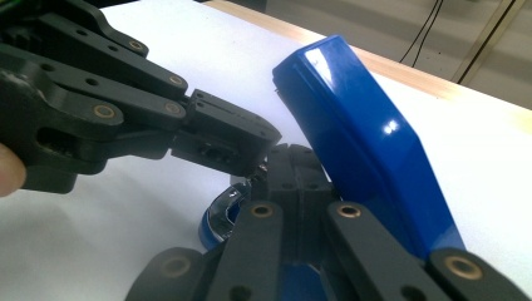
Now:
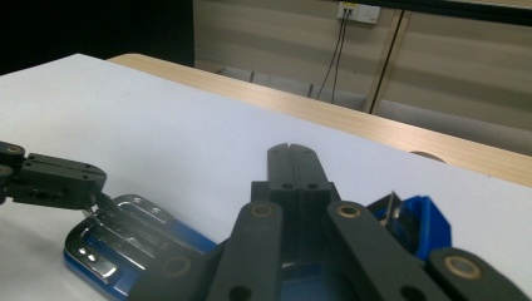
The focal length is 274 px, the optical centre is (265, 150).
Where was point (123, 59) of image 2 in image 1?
[216, 4]
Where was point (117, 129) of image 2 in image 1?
[228, 82]
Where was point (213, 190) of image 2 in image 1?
hidden
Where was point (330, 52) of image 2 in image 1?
[417, 25]
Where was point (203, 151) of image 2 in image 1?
hidden
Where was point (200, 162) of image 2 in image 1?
hidden
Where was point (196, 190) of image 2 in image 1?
hidden
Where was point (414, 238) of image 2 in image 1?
on the gripper
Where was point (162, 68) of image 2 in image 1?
[258, 19]
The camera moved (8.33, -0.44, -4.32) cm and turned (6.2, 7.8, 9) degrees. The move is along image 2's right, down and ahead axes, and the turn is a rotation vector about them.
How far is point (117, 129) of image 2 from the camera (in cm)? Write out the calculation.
Same point in image 1: (228, 82)
Lens distortion: small
With the camera's turn undone = (228, 82) rotated by (-6.2, -7.8, -9) degrees = (182, 121)
Disparity in x = 182 - 117 = 65 px
Pixels from centre = 182 - 265 = -83 px
Depth = (focal length · move right - pixels from centre · move ahead) / disparity = (274 · 8.33 - (-83) · (-4.32)) / 65 = (2282.42 - 358.56) / 65 = 1923.86 / 65 = 29.6 cm
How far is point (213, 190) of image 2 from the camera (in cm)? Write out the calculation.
Same point in image 1: hidden, so can't triangulate
Depth by eye ≈ 22.5 cm
